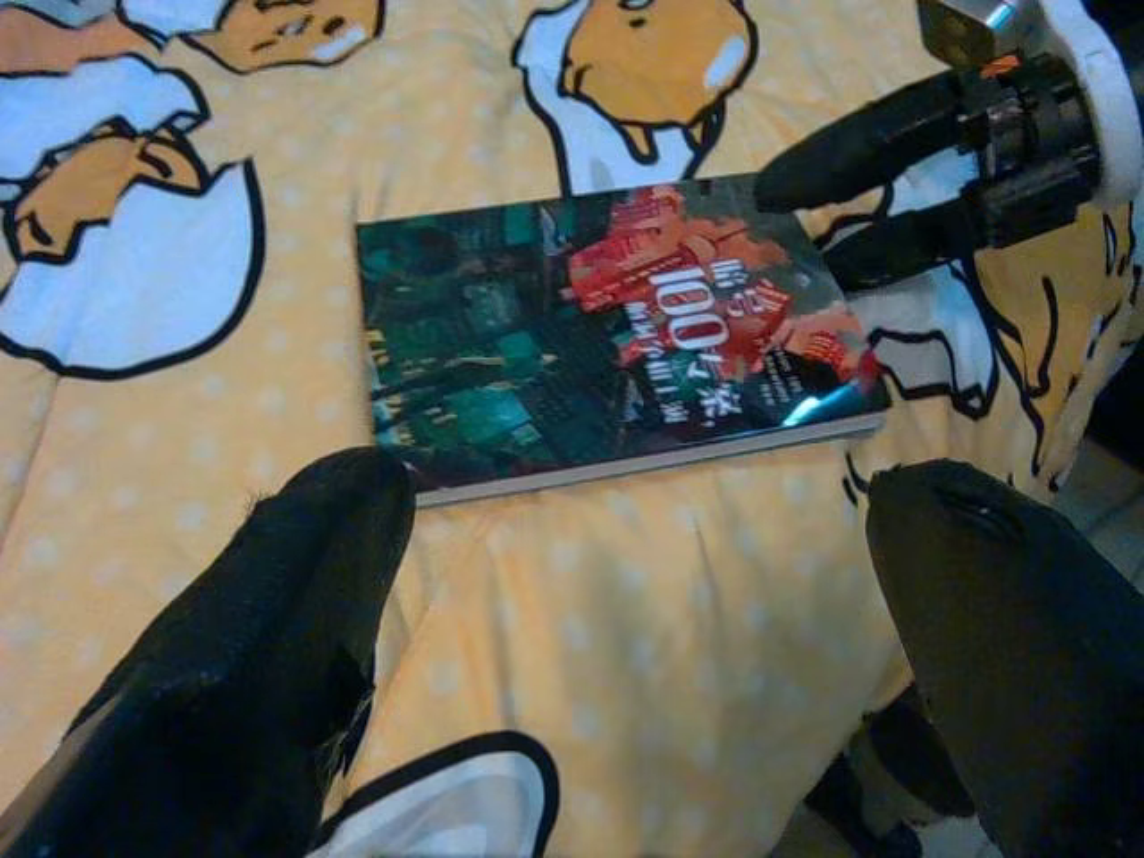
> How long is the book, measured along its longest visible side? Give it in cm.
20.0
